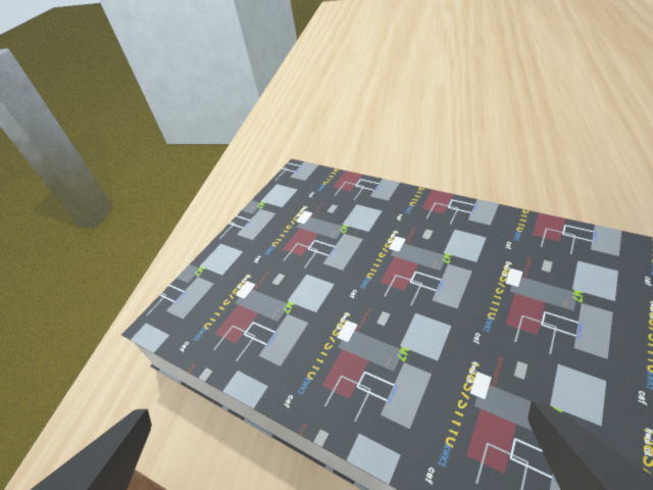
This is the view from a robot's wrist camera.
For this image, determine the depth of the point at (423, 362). ~0.179 meters.
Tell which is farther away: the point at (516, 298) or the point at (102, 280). The point at (102, 280).
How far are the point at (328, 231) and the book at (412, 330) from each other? ~0.083 meters.
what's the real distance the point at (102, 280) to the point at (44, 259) ~0.339 meters.
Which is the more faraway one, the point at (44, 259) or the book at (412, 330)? The point at (44, 259).
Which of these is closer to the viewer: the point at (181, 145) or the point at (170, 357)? The point at (170, 357).
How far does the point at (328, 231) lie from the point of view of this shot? ~0.245 meters.
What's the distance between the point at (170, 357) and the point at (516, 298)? ~0.171 meters.
